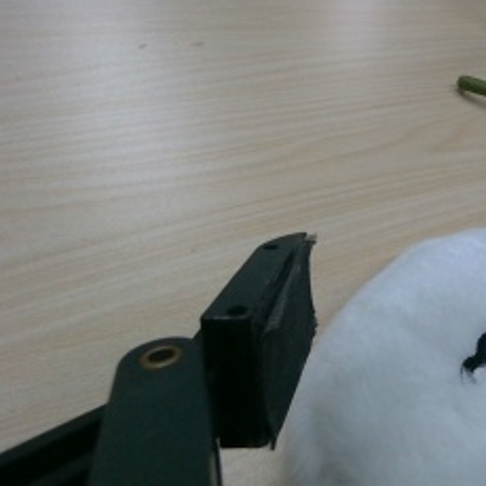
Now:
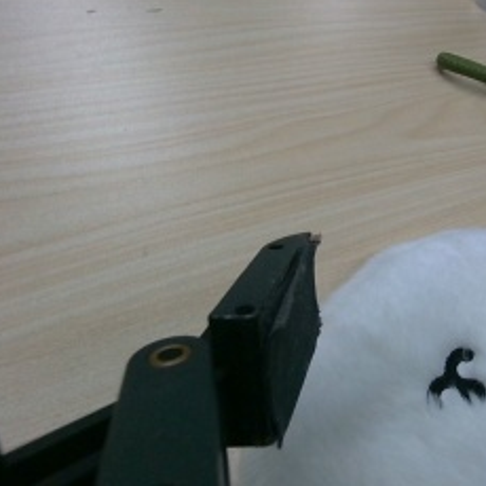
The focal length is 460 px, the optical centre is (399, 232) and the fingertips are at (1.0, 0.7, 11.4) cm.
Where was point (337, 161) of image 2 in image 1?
[366, 172]
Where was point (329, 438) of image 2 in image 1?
[370, 402]
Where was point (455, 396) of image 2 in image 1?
out of view
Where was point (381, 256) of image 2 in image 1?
[413, 249]
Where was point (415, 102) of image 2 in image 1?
[438, 120]
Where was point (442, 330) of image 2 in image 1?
[474, 313]
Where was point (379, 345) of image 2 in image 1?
[414, 324]
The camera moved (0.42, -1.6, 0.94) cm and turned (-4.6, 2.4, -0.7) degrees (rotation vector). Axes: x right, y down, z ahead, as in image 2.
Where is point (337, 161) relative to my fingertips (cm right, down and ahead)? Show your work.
Same point in image 1: (366, 172)
Lens distortion: small
With the camera's turn undone = (366, 172) rotated by (4.6, -2.4, 0.7) degrees = (347, 133)
Parallax in y = 133 - 161 = -28 px
Pixels from centre = 133 - 232 = -99 px
Depth = (focal length · move down - pixels from centre · move ahead) / parallax = (460 · (-1.6) - (-99) · 0.94) / (-28) = (-736 - (-93.06)) / (-28) = -642.94 / (-28) = 23.0 cm
Right of the camera = (x - centre x) · depth / focal length = (337 - 399) · 23.0 / 460 = -3.1 cm
Down from the camera = (y - centre y) · depth / focal length = (161 - 232) · 23.0 / 460 = -3.5 cm
From the fingertips = (right, down, depth) - fingertips = (-3.1, -3.5, 23.0) - (1.0, 0.7, 11.4) = (-4.1, -4.2, 11.6) cm
If I closed now, would that point be between the fingertips? no
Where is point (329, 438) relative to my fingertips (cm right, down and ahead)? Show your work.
Same point in image 1: (370, 402)
Lens distortion: small
With the camera's turn undone = (370, 402) rotated by (4.6, -2.4, 0.7) degrees = (350, 361)
Parallax in y = 361 - 438 = -77 px
Pixels from centre = 361 - 232 = 129 px
Depth = (focal length · move down - pixels from centre · move ahead) / parallax = (460 · (-1.6) - 129 · 0.94) / (-77) = (-736 - 121.26) / (-77) = -857.26 / (-77) = 11.1 cm
Right of the camera = (x - centre x) · depth / focal length = (329 - 399) · 11.1 / 460 = -1.7 cm
Down from the camera = (y - centre y) · depth / focal length = (438 - 232) · 11.1 / 460 = 5.0 cm
From the fingertips = (right, down, depth) - fingertips = (-1.7, 5.0, 11.1) - (1.0, 0.7, 11.4) = (-2.7, 4.3, -0.3) cm
If I closed now, would that point be between the fingertips? no
